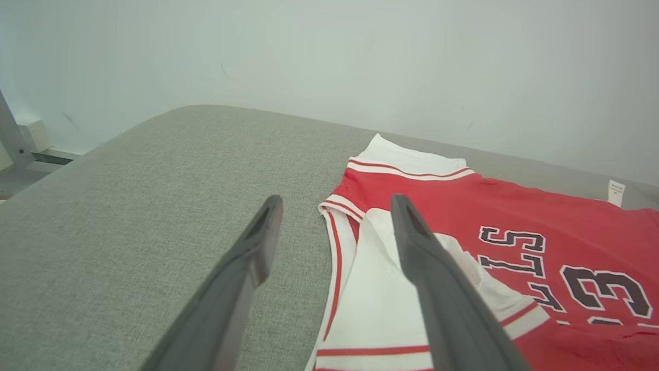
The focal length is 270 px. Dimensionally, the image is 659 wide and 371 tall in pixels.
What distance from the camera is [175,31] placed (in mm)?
588

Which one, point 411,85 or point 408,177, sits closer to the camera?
point 408,177

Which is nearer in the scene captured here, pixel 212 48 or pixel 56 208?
pixel 56 208

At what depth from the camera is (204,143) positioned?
34.3 centimetres

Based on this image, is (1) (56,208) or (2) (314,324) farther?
(1) (56,208)

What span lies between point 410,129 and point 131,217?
0.578 metres

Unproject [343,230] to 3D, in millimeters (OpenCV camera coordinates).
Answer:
(12, 40, 237)

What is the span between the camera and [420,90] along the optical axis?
23.62 inches

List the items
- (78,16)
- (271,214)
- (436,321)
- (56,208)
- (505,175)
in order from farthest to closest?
(78,16) → (505,175) → (56,208) → (271,214) → (436,321)

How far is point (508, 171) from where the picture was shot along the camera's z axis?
0.391 m

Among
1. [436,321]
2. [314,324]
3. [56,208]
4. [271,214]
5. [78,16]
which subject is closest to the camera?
[436,321]

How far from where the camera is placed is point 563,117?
0.587 meters

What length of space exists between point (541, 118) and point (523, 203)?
42.2 cm

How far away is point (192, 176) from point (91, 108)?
2.156 feet

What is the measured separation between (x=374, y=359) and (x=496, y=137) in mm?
637

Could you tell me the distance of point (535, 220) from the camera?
278 mm

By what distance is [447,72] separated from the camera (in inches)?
22.64

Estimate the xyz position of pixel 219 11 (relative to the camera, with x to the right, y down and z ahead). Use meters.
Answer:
(-0.230, -0.366, 0.564)

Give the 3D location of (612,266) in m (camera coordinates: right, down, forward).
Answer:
(0.273, 0.078, 0.236)

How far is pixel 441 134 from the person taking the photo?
0.642 metres

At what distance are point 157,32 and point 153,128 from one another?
351 mm

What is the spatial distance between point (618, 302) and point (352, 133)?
35.9 cm

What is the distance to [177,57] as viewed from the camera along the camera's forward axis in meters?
0.614
